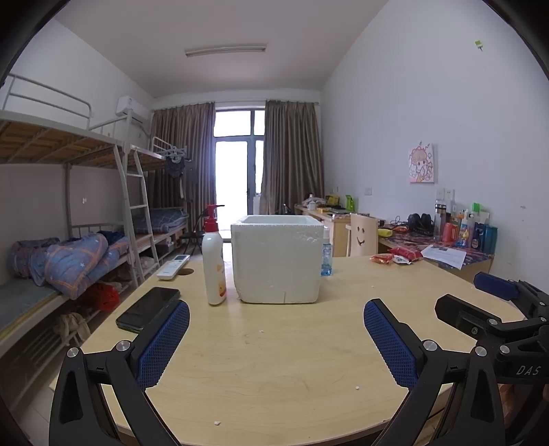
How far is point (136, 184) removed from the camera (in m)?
3.125

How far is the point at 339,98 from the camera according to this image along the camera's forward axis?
2.618m

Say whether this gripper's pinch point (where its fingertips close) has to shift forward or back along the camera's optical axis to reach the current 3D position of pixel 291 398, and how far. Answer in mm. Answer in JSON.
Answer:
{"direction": "forward", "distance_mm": 61}

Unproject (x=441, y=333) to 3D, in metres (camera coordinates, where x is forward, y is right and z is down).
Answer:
(0.262, 0.293, 0.168)

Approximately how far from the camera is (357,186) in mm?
2459

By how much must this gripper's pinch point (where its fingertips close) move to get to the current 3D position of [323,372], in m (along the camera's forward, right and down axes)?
(0.101, 0.061, 0.139)

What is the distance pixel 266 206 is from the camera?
3.783 m

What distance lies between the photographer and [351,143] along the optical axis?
248.7 centimetres

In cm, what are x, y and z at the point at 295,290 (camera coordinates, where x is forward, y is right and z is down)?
(40.8, 3.9, 10.2)

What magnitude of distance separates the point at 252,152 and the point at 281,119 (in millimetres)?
832

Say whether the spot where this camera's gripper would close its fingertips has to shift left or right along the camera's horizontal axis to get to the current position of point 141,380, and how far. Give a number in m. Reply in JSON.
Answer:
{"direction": "left", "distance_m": 0.052}

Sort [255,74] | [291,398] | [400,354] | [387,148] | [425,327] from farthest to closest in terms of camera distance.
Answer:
[255,74], [387,148], [425,327], [291,398], [400,354]

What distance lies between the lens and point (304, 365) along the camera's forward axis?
247mm

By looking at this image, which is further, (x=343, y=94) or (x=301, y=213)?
(x=301, y=213)

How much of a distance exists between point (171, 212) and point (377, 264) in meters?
3.435

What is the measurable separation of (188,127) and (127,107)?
1336 millimetres

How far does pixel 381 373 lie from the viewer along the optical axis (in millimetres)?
213

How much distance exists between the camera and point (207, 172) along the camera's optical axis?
11.662 ft

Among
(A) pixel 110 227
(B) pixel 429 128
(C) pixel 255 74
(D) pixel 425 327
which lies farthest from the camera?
(C) pixel 255 74

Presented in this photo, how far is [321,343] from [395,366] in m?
0.248

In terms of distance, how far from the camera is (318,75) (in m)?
2.892

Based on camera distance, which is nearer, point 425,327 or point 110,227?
point 425,327

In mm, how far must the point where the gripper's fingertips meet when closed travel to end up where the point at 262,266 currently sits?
268

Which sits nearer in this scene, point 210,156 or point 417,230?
point 417,230

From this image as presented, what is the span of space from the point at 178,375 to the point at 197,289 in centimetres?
26.8

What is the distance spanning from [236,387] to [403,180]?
1884mm

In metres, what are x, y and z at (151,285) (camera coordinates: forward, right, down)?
(0.462, -0.318, 0.119)
